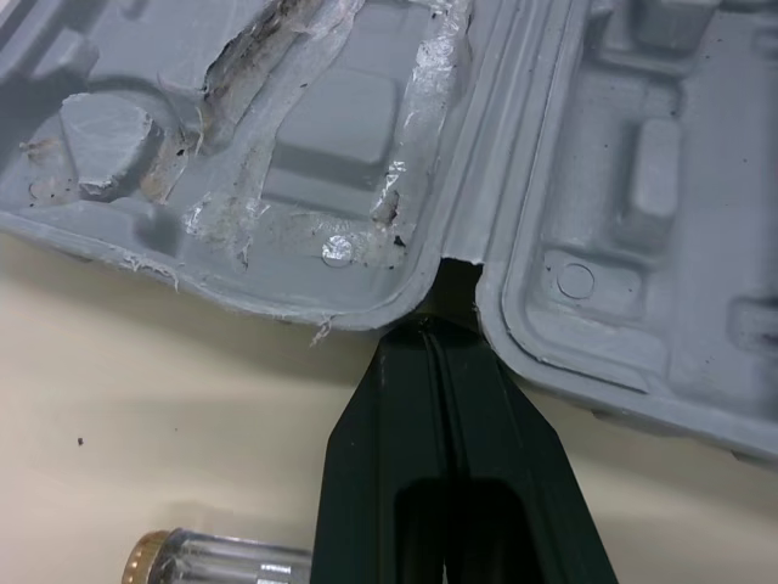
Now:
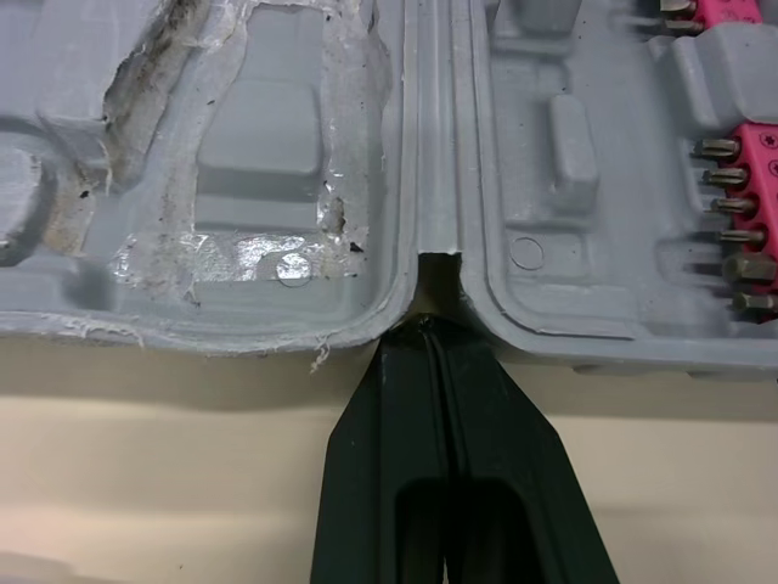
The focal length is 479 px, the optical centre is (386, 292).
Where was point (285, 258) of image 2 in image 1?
moved
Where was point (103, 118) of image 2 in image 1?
moved
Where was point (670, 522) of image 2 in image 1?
out of view
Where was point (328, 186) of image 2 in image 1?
moved
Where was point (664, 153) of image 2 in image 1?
out of view
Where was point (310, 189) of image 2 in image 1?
moved
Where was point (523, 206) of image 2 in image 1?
moved
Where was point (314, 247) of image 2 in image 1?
moved
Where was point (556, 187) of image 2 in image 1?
moved
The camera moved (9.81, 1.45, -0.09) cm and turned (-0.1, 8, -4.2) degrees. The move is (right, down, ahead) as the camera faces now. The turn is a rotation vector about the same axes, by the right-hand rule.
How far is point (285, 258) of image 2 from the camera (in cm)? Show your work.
Same point in image 1: it moved, so can't triangulate
Depth by eye ≈ 10.1 cm
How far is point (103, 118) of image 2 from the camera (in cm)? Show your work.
Same point in image 1: it moved, so can't triangulate
Depth by eye ≈ 9.5 cm
